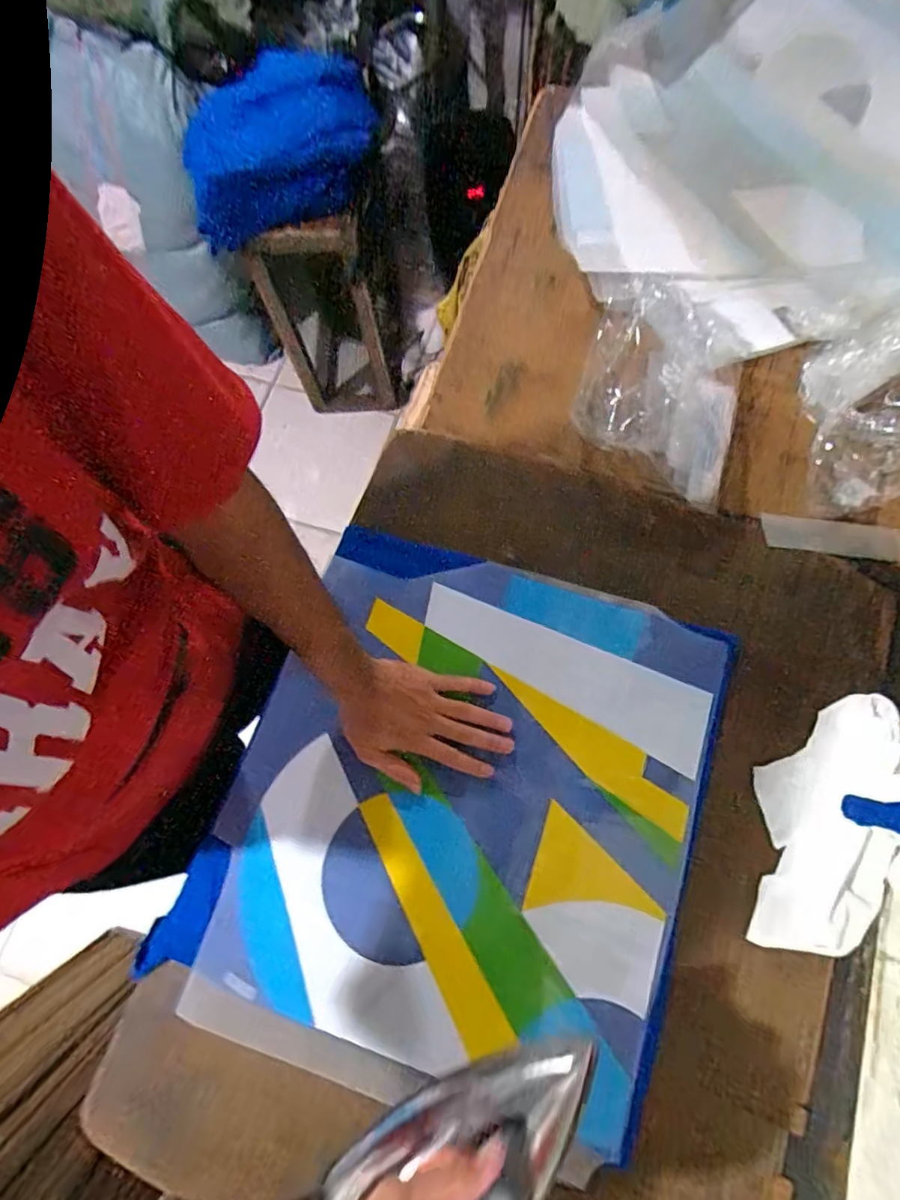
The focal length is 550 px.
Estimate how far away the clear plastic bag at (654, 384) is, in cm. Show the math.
Opposite edges: (676, 288), (676, 495)
Real span ~ 24.8 cm
Apparent span = 495 - 288 = 207 px
Depth = focal length * real span / apparent span = 550 * 24.8 / 207 = 65.9 cm
